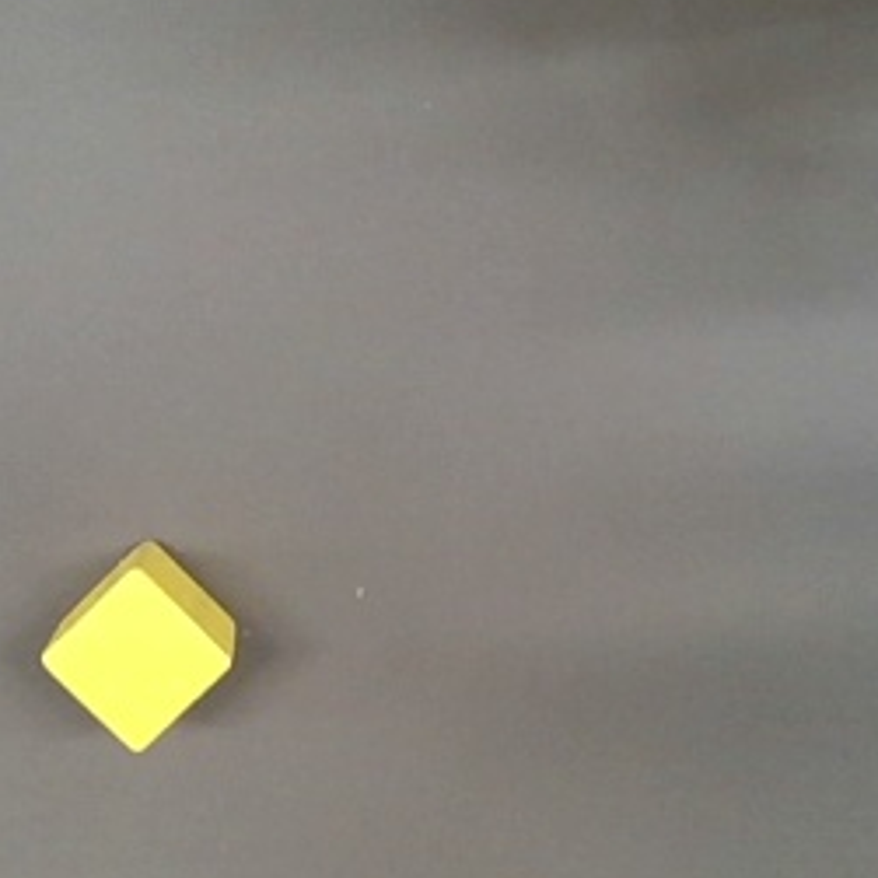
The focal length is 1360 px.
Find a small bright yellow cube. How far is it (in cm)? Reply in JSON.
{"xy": [145, 641], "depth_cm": 46.3}
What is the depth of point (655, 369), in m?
0.51
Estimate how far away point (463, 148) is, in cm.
49.4
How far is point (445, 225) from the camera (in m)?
0.50
